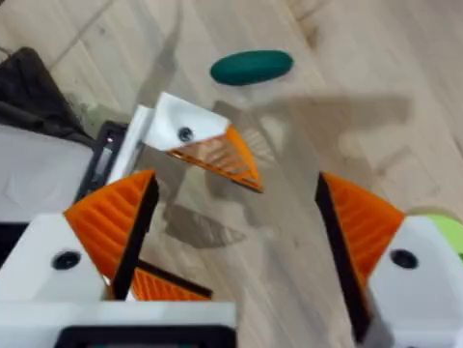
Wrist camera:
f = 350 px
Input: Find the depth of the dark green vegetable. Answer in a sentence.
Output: In camera coordinates, the dark green vegetable has a depth of 38.9 centimeters.
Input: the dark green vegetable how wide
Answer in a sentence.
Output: To grasp the dark green vegetable, the gripper must open about 3.5 centimeters.
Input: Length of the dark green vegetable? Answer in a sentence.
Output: The longest side of the dark green vegetable is approximately 9.3 centimeters.
